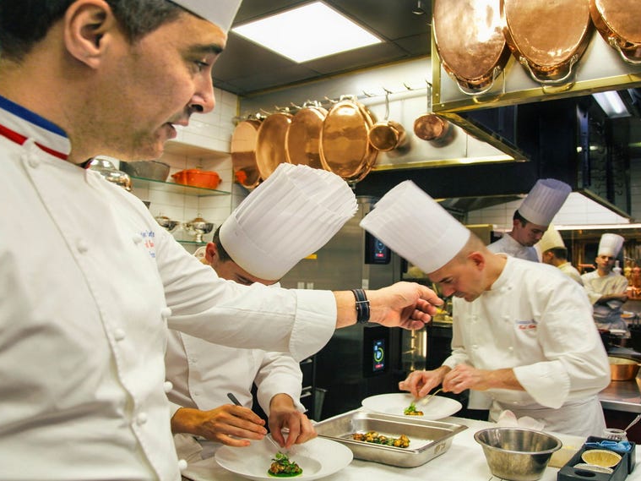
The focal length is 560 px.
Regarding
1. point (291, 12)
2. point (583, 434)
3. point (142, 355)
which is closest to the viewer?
point (142, 355)

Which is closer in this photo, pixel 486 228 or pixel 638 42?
pixel 638 42

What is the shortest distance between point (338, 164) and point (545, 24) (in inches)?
93.3

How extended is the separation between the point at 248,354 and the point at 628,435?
7.02 feet

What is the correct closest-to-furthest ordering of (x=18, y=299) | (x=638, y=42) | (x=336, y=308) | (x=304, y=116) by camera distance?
(x=18, y=299)
(x=336, y=308)
(x=638, y=42)
(x=304, y=116)

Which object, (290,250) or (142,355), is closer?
(142,355)

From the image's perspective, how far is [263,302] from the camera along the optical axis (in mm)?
1494

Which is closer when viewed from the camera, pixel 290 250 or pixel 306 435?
pixel 306 435

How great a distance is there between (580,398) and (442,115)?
4.53ft

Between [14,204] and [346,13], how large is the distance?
3036mm

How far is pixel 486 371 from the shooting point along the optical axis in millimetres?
2324

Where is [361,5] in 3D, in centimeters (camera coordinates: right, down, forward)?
(24, -141, 336)

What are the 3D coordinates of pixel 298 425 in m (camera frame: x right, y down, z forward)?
(-0.07, 0.57, 1.73)

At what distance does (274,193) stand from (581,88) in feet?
4.06

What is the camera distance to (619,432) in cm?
183

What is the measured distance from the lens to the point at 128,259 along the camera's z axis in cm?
102

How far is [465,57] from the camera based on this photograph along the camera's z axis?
2.29m

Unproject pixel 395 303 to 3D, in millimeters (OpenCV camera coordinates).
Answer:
(236, 196, 1758)

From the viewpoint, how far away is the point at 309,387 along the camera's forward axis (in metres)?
4.01

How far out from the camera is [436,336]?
4750mm

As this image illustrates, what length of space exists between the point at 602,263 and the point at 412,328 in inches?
233

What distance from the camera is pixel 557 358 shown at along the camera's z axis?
2337 mm

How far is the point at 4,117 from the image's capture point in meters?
0.86
